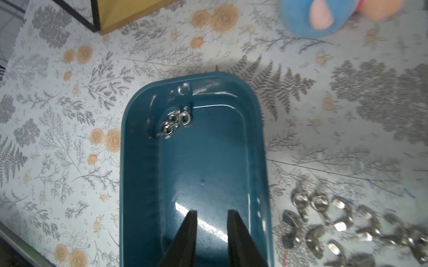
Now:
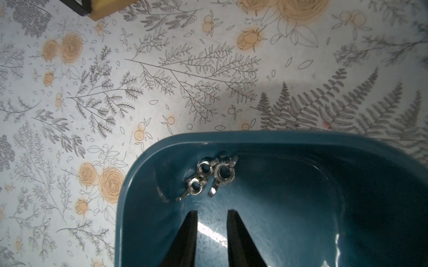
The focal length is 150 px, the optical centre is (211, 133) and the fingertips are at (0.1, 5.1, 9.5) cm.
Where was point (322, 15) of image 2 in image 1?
[234, 27]
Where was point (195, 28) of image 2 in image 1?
[166, 37]
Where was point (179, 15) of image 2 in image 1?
[156, 30]
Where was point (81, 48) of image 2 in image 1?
[92, 54]
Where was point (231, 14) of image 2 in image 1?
[186, 28]
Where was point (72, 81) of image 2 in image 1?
[85, 76]
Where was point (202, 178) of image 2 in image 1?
[171, 124]
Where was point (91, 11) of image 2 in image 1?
[100, 29]
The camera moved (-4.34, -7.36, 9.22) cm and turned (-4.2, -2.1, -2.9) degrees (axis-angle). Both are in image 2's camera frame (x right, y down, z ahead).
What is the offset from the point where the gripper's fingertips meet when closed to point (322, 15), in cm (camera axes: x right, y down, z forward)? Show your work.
In image 1: (234, 27)
Lens distortion: small
Corrected for the turn = (234, 27) rotated by (4.2, 2.1, 2.9) degrees = (247, 10)
Shift in x = 247 − 322 = -75 px
Pixels from centre = 247 − 211 = 36 px
Depth = (focal length × move right − pixels from centre × move ahead) ÷ shift = (150 × (-4.34) − 36 × 9.22) ÷ (-75) = (-651 − 331.92) ÷ (-75) = -982.92 ÷ (-75) = 13.1 cm
Right of the camera ≈ 9.7 cm
Down from the camera ≈ -9.6 cm
Offset = (right, down, depth) − fingertips = (9.7, -9.6, 13.1) − (0.1, 5.1, 9.5) = (9.6, -14.7, 3.6) cm
Would closing now pinch that exact spot? no
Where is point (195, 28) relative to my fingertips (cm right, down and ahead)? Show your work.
In image 1: (166, 37)
Lens distortion: small
Corrected for the turn = (166, 37) rotated by (4.2, 2.1, 2.9) degrees = (175, 20)
Shift in x = 175 − 195 = -20 px
Pixels from centre = 175 − 211 = -36 px
Depth = (focal length × move right − pixels from centre × move ahead) ÷ shift = (150 × (-4.34) − (-36) × 9.22) ÷ (-20) = (-651 − (-331.92)) ÷ (-20) = -319.08 ÷ (-20) = 16.0 cm
Right of the camera ≈ -1.8 cm
Down from the camera ≈ -10.5 cm
Offset = (right, down, depth) − fingertips = (-1.8, -10.5, 16.0) − (0.1, 5.1, 9.5) = (-1.9, -15.6, 6.5) cm
Would closing now pinch that exact spot? no
